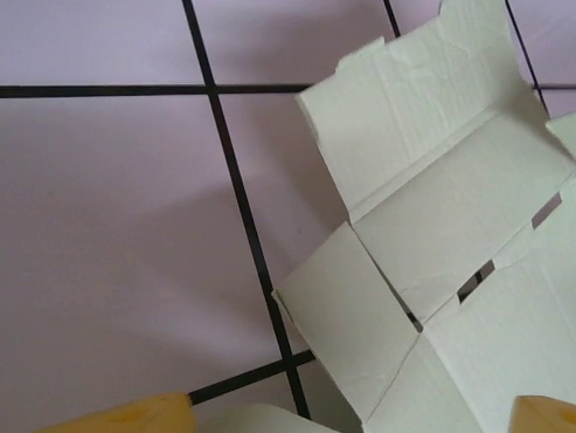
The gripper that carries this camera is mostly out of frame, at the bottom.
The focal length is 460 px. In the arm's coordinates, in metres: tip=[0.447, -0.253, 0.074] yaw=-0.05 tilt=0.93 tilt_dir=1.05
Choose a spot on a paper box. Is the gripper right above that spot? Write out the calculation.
Paper box: pixel (465, 187)
Spot straight below the gripper: (248, 412)
Gap right in the image: about 0.060 m
Gap up in the image: about 0.076 m
Image right, in the arm's axes = (cos(yaw), sin(yaw)) = (cos(-0.05), sin(-0.05)) = (0.999, -0.050)
Image up, in the arm's axes = (-sin(yaw), cos(yaw)) = (0.050, 0.999)
Move = gap right * image right + gap up * image up = 0.060 * (0.999, -0.050) + 0.076 * (0.050, 0.999) = (0.064, 0.073) m
Target = tip + move = (0.447, -0.253) + (0.064, 0.073) = (0.511, -0.180) m
Distance to move = sqrt(0.064^2 + 0.073^2) = 0.097 m
Lined up (within 0.02 m)? 0.097 >= 0.02, so no
